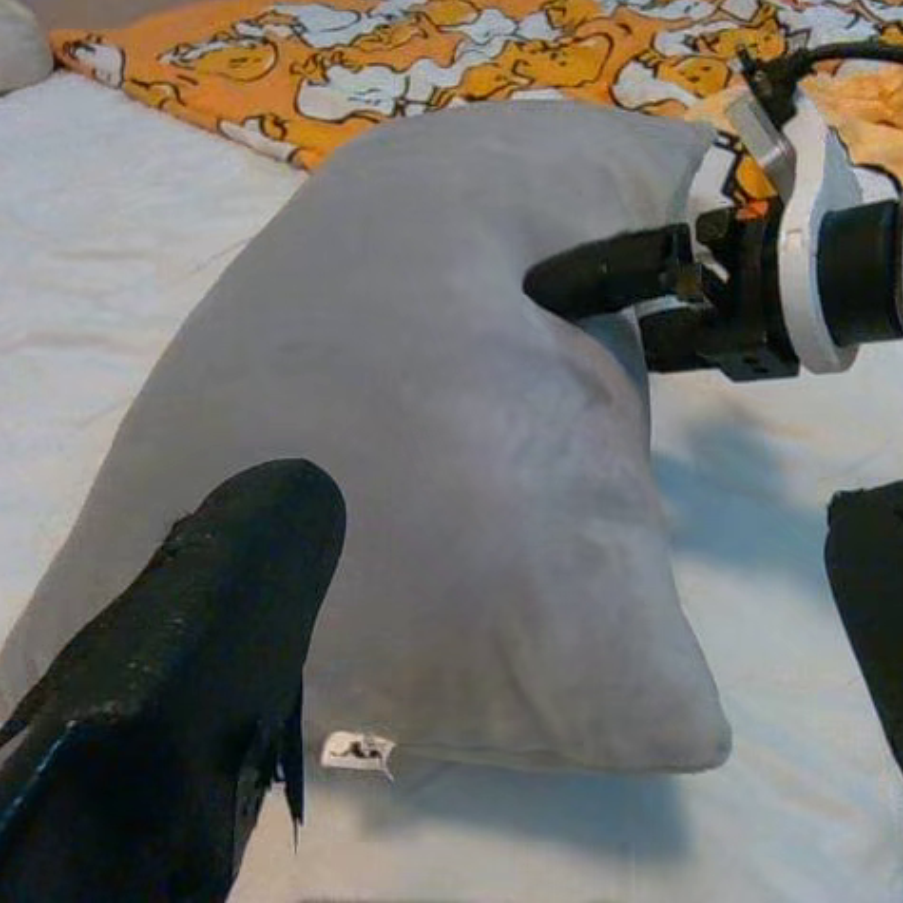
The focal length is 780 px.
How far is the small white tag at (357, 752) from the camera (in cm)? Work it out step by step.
Physical size ≈ 2.4 cm
Edge pixels: (323, 746), (389, 759)
Size in the image = √((389 − 323)² + (759 − 746)²) = 67 px
Distance = focal length × physical size / size in the image = 780 × 2.4 / 67 = 27.9 cm
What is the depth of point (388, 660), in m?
0.235
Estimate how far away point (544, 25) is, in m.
0.978
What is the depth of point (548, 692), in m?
0.228
